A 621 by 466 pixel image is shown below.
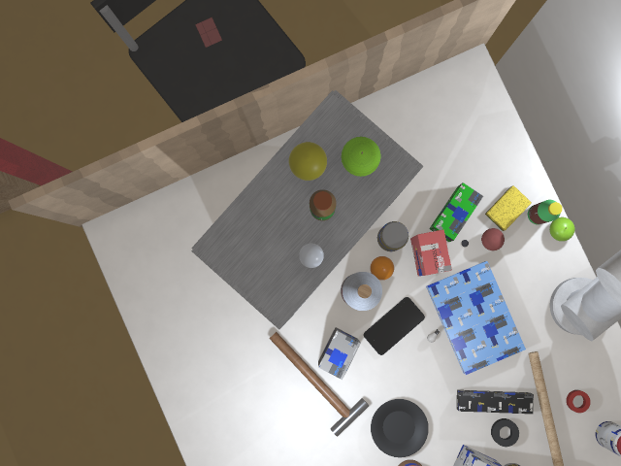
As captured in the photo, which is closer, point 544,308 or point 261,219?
point 261,219

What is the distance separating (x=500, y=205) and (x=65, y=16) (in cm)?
191.0

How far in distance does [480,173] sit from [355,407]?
0.672 m

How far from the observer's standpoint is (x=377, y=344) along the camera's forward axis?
6.476 ft

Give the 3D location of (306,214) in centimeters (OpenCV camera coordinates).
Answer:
(-0.8, -3.3, 138.7)

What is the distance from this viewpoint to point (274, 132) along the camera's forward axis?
196.2 centimetres

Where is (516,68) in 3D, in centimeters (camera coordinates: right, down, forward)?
(62.6, -49.9, 237.9)

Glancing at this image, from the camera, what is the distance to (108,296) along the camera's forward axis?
9.617 feet

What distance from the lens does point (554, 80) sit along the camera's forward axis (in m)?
2.143

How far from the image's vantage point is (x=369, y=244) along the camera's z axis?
2.000 metres

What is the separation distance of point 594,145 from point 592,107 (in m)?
0.130

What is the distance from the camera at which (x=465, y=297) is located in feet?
6.424

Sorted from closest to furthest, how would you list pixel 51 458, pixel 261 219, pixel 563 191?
pixel 261 219
pixel 563 191
pixel 51 458

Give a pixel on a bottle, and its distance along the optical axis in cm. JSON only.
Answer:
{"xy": [361, 290], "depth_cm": 168.2}

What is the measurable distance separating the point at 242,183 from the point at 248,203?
633 millimetres

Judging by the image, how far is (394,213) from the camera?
2.004 m

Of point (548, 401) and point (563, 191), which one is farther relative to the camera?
point (563, 191)

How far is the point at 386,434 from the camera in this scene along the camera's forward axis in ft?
6.438
